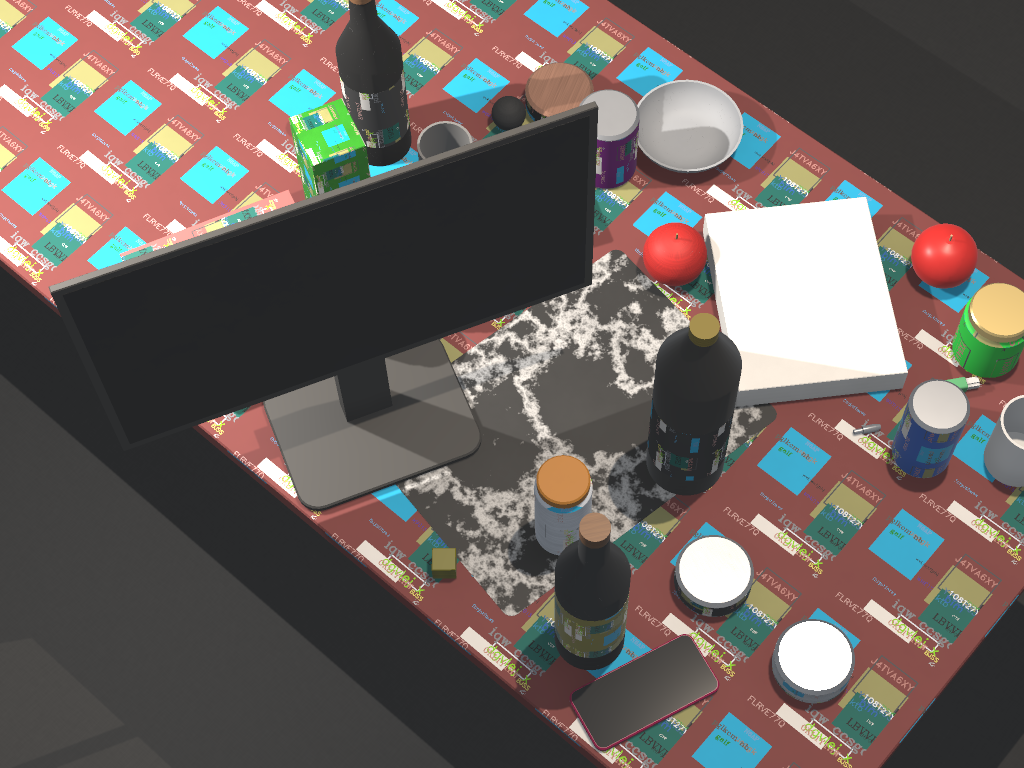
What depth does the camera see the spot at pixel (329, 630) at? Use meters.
2.85
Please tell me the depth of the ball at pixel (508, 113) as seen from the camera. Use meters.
2.33
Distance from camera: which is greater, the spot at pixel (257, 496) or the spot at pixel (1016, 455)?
spot at pixel (257, 496)
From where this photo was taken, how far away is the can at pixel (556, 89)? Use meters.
2.35
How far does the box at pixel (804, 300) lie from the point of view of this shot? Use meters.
2.20
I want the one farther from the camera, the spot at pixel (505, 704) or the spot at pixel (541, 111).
spot at pixel (505, 704)
